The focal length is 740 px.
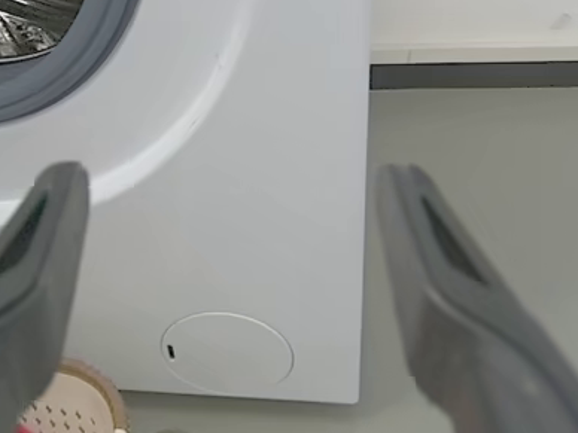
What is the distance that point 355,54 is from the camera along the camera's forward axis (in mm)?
449

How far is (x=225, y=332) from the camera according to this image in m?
0.628

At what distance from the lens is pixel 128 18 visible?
46.5 centimetres

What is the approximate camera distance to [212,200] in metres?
0.533

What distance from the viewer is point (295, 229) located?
1.800ft

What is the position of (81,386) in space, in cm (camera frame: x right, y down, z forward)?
(-16.1, 13.0, 56.8)

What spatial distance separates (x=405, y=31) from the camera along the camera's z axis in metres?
1.083

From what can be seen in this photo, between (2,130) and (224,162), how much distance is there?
6.66 inches

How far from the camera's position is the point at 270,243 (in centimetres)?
55.9

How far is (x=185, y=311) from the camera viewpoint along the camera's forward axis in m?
0.615

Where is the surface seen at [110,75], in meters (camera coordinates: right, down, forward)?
(-0.123, -0.097, 0.491)

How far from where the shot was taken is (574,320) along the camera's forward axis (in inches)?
31.16

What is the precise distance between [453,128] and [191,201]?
621 millimetres

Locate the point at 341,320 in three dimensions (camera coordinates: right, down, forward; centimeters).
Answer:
(4.0, 8.3, 61.1)
